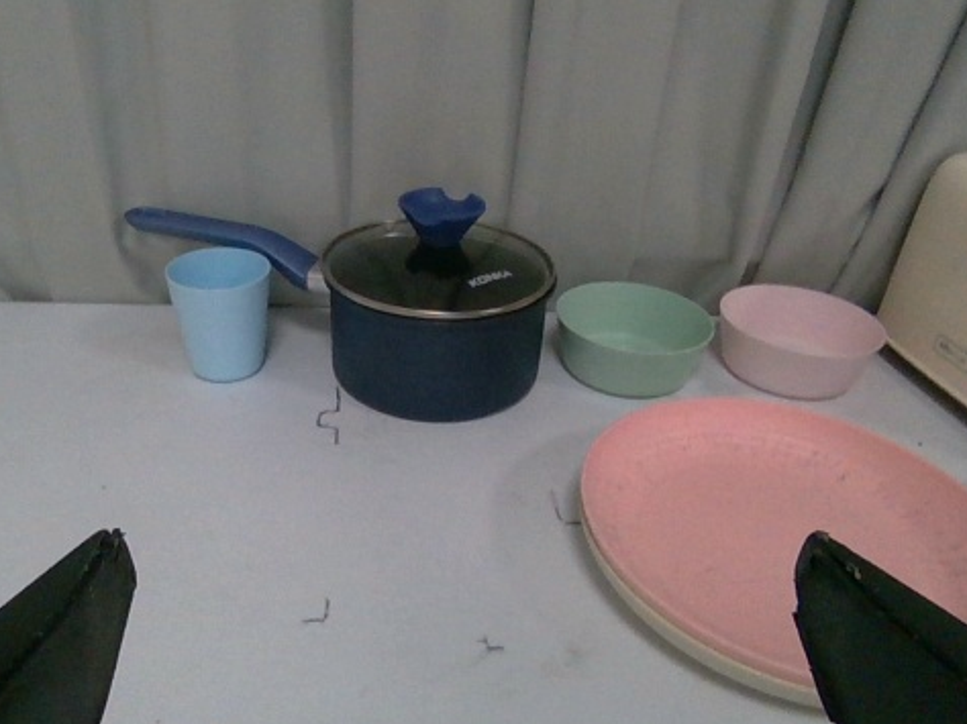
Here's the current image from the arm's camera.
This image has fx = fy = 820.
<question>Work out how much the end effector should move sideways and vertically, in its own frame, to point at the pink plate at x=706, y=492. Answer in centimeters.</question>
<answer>right by 19.8 cm and down by 24.9 cm</answer>
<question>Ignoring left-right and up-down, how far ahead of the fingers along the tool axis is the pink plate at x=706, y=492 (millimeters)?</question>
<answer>318 mm</answer>
